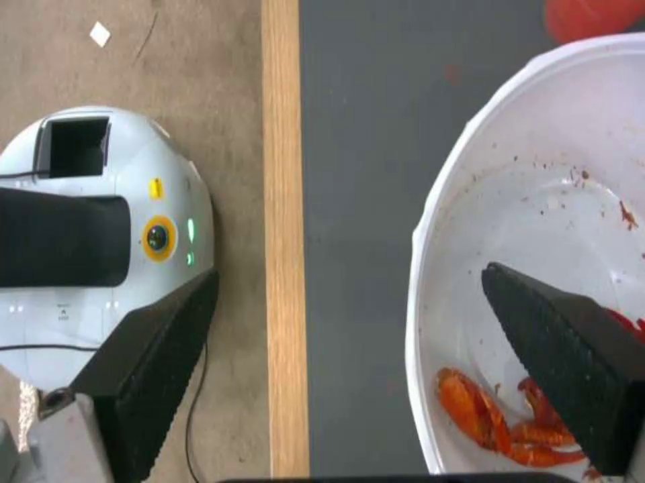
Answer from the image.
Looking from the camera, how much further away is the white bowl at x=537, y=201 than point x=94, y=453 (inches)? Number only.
7.5
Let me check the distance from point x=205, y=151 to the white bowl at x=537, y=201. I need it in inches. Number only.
40.3
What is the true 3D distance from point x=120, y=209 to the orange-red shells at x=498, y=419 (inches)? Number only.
33.9
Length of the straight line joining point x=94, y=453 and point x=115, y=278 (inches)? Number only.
33.9
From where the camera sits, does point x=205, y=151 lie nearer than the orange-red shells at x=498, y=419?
no
